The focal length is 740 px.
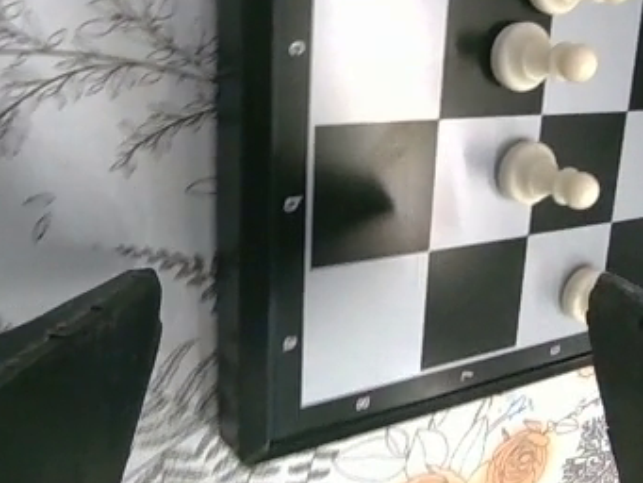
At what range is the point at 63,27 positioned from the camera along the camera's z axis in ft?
0.46

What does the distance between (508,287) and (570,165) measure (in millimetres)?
36

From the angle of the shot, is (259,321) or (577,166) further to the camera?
(577,166)

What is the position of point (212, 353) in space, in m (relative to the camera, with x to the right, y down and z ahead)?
(-0.025, 0.026, 0.176)

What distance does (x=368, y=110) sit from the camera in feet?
0.51

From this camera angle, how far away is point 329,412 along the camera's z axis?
0.17 metres

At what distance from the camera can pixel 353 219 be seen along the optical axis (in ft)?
0.53

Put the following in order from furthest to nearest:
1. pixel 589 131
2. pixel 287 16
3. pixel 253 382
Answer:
1. pixel 589 131
2. pixel 253 382
3. pixel 287 16

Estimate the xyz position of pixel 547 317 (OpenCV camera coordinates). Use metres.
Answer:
(0.063, 0.021, 0.202)

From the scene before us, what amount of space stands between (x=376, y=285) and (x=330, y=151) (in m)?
0.04

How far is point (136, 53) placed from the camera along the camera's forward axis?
0.482 ft

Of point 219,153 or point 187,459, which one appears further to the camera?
point 187,459

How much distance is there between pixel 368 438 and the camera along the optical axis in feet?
0.68

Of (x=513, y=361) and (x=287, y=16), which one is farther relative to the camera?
(x=513, y=361)

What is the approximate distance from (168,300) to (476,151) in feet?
0.26

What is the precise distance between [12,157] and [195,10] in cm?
4.6

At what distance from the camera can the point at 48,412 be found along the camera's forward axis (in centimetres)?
10.5

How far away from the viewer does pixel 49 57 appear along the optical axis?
140 mm

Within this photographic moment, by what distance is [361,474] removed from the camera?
209 millimetres

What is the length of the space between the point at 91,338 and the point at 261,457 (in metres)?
0.07

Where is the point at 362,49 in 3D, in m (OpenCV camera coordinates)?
(0.009, -0.040, 0.151)

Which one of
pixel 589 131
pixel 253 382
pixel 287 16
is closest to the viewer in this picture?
pixel 287 16

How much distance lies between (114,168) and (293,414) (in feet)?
0.22
